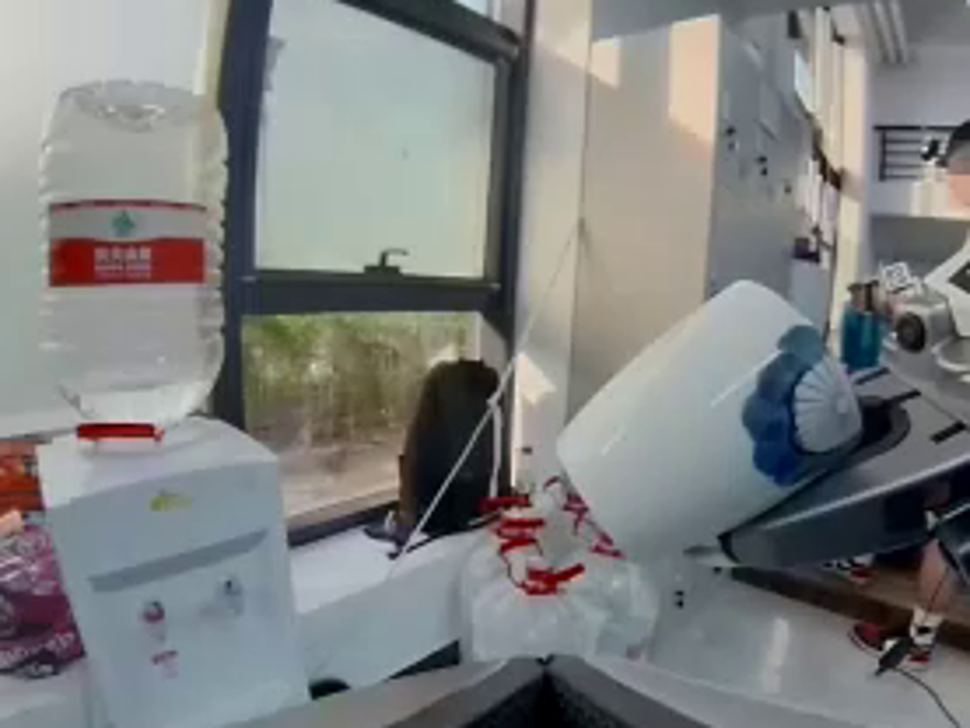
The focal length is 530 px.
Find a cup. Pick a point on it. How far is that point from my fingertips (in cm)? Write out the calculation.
Where the fingertips would meet: pixel (588, 627), depth ≈ 11.0 cm
Cup: pixel (733, 407), depth ≈ 16.5 cm
Ahead = object depth - fingertip depth = 16.5 - 11.0 = 5.5 cm
Right of the fingertips ≈ 5.1 cm
Down from the fingertips ≈ -4.6 cm
Distance = √(ahead² + right² + down²) = √(5.5² + 5.1² + (-4.6)²) = 8.8 cm
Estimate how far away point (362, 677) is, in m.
1.193
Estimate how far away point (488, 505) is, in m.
1.505
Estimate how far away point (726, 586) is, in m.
1.958
